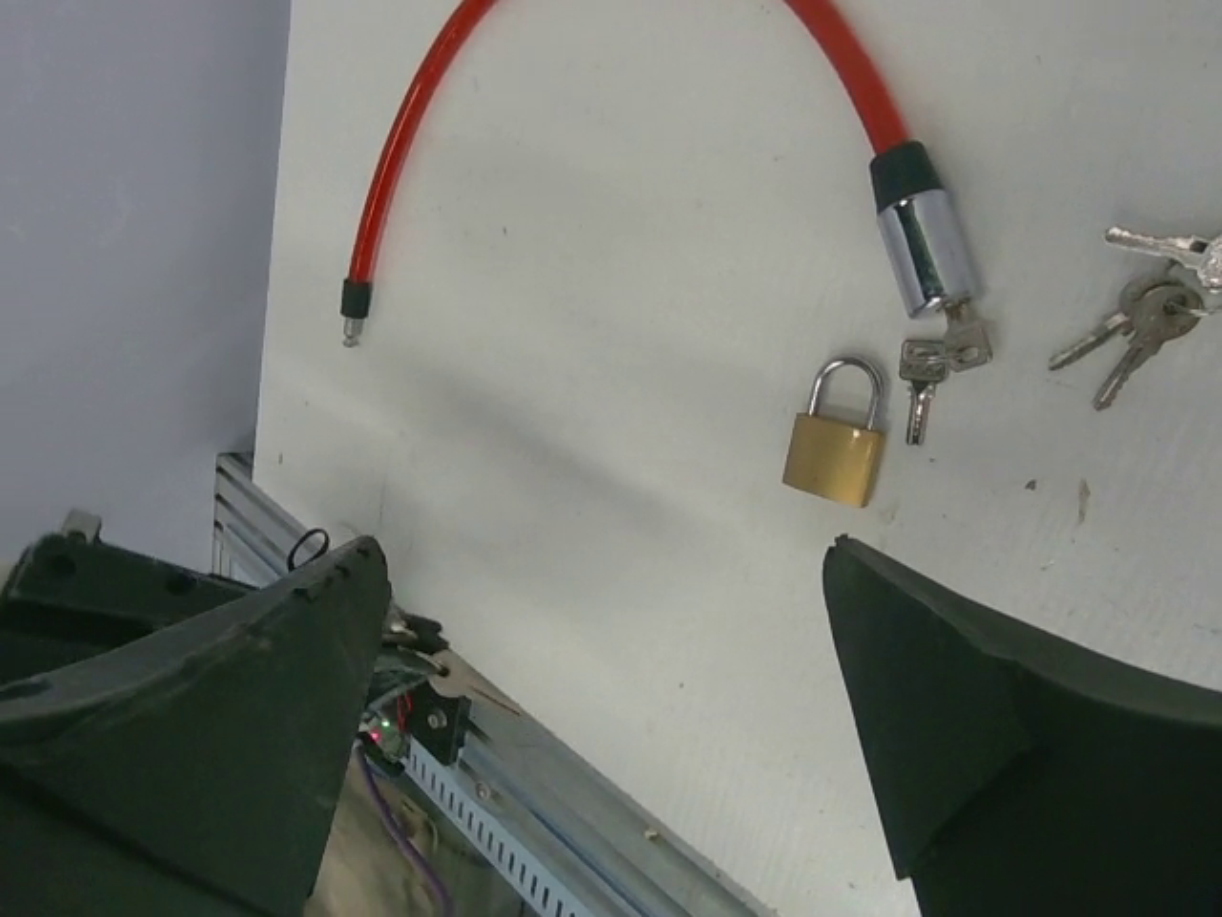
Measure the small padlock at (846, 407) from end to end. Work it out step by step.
True size ≈ 5.7 cm
Edges: (822, 495), (860, 359)
Apparent size = √((860 - 822)² + (495 - 359)²) = 141 px
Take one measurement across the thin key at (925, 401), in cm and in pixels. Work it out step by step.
True size ≈ 3.6 cm
Edges: (925, 341), (925, 436)
Apparent size = 436 - 341 = 95 px
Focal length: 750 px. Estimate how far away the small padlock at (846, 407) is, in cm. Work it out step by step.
Distance from the camera = focal length × true size / apparent size = 750 × 5.7 / 141 = 30.3 cm
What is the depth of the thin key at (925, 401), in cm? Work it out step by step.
Distance from the camera = focal length × true size / apparent size = 750 × 3.6 / 95 = 28.4 cm
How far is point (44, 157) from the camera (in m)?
0.552
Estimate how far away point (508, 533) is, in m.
0.450
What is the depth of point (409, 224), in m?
0.489
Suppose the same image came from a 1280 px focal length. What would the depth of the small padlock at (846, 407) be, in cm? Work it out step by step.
Distance from the camera = focal length × true size / apparent size = 1280 × 5.7 / 141 = 51.7 cm
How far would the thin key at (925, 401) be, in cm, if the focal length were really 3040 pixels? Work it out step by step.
Distance from the camera = focal length × true size / apparent size = 3040 × 3.6 / 95 = 115.2 cm
